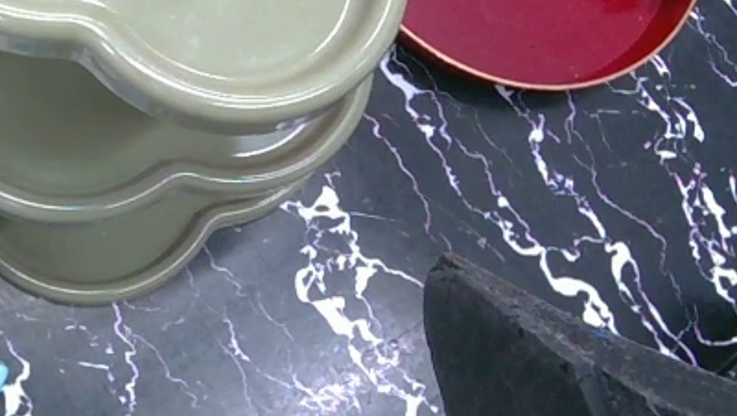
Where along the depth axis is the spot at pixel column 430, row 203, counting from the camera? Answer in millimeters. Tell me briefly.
That's 543 mm.

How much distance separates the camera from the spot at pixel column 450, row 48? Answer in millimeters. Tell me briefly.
About 560 mm from the camera.

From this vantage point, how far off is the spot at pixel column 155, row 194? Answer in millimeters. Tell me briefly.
Depth: 334 mm.

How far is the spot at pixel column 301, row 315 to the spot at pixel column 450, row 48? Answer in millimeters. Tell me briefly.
209 mm or so.

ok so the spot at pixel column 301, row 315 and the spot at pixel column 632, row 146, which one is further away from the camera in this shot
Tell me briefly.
The spot at pixel column 632, row 146, I'd say.

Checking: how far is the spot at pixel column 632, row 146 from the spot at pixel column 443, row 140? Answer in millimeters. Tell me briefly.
Best guess: 145 mm.

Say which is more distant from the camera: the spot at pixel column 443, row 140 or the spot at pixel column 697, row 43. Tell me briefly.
I think the spot at pixel column 697, row 43.

